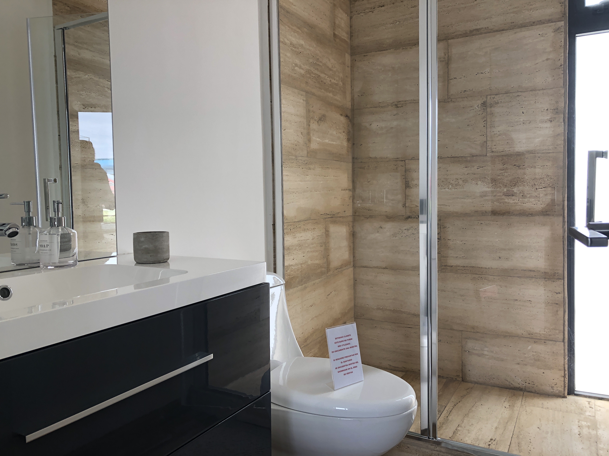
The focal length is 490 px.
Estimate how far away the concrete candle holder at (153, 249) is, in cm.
126.8
